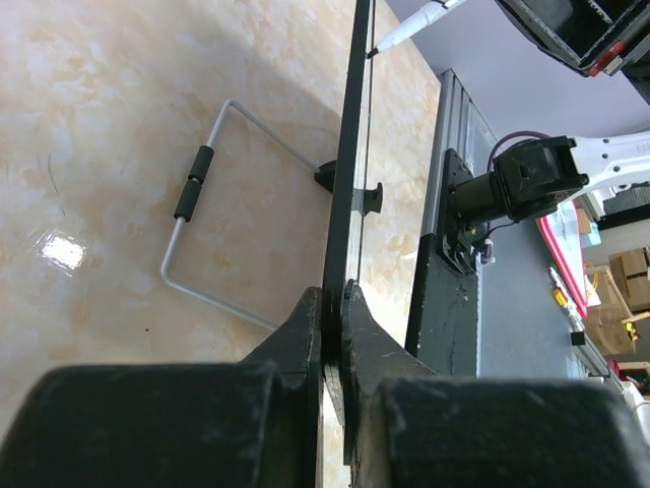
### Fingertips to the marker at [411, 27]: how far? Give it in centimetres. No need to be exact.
roughly 15 cm

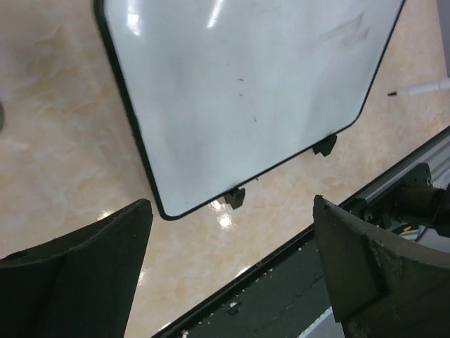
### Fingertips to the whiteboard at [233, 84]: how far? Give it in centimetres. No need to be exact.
roughly 11 cm

